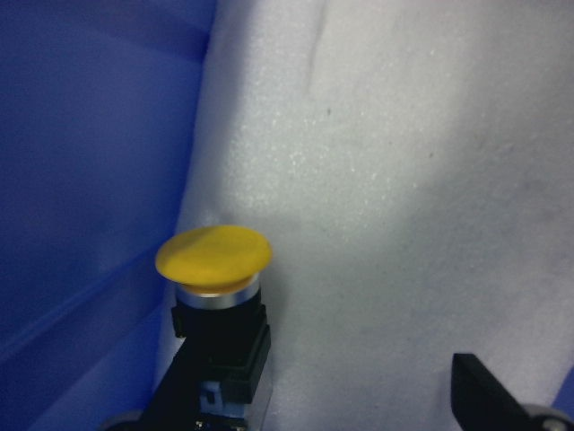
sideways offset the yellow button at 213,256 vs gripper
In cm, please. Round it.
4 cm left.
